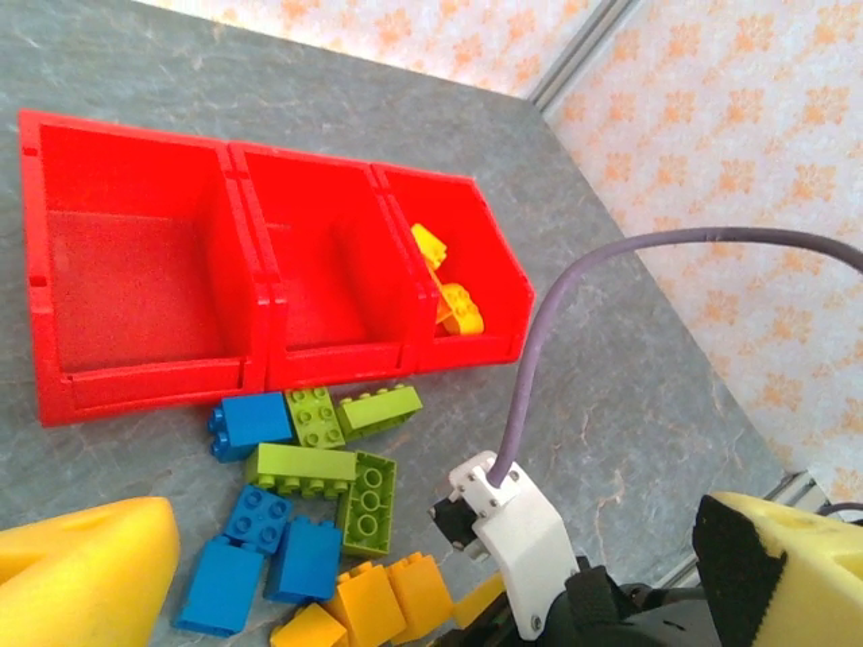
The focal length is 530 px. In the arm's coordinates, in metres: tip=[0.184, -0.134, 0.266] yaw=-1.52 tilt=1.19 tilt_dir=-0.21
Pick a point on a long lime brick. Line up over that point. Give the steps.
Long lime brick: at (370, 414)
Spot straight below the gripper: below the picture
Error right in the picture ≈ 0.088 m
Error up in the picture ≈ 0.150 m
Picture right, in the arm's axes = (cos(yaw), sin(yaw)) = (cos(-1.52), sin(-1.52)) = (0.051, -0.999)
Picture up, in the arm's axes = (-sin(yaw), cos(yaw)) = (0.999, 0.051)
Move = error right × picture right + error up × picture up = 0.088 × (0.051, -0.999) + 0.150 × (0.999, 0.051) = (0.154, -0.080) m
Target = tip + move = (0.184, -0.134) + (0.154, -0.080) = (0.338, -0.214) m
Length of the move = √(0.154² + (-0.080)²) = 0.174 m
Lined up to begin with (within 0.02 m)? 0.174 ≥ 0.02, so no
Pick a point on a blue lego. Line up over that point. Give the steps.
Blue lego: at (217, 603)
Spot straight below the gripper: below the picture
Error right in the picture ≈ 0.012 m
Error up in the picture ≈ 0.022 m
Picture right, in the arm's axes = (cos(yaw), sin(yaw)) = (cos(-1.52), sin(-1.52)) = (0.051, -0.999)
Picture up, in the arm's axes = (-sin(yaw), cos(yaw)) = (0.999, 0.051)
Move = error right × picture right + error up × picture up = 0.012 × (0.051, -0.999) + 0.022 × (0.999, 0.051) = (0.023, -0.011) m
Target = tip + move = (0.184, -0.134) + (0.023, -0.011) = (0.207, -0.145) m
Length of the move = √(0.023² + (-0.011)²) = 0.025 m
Lined up to begin with (within 0.02 m)? 0.025 ≥ 0.02, so no
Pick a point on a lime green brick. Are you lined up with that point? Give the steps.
Lime green brick: at (364, 518)
Spot straight below the gripper: below the picture
Error right in the picture ≈ 0.095 m
Error up in the picture ≈ 0.082 m
Picture right, in the arm's axes = (cos(yaw), sin(yaw)) = (cos(-1.52), sin(-1.52)) = (0.051, -0.999)
Picture up, in the arm's axes = (-sin(yaw), cos(yaw)) = (0.999, 0.051)
Move = error right × picture right + error up × picture up = 0.095 × (0.051, -0.999) + 0.082 × (0.999, 0.051) = (0.087, -0.091) m
Target = tip + move = (0.184, -0.134) + (0.087, -0.091) = (0.271, -0.225) m
Length of the move = √(0.087² + (-0.091)²) = 0.126 m
Lined up (within 0.02 m)? 0.126 ≥ 0.02, so no
